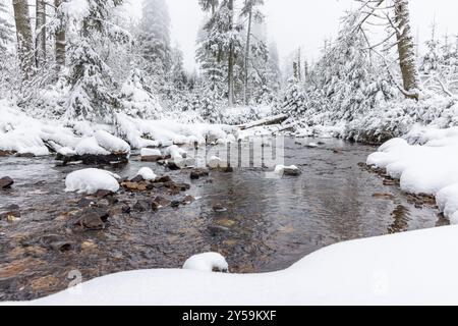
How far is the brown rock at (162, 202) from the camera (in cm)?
526.6
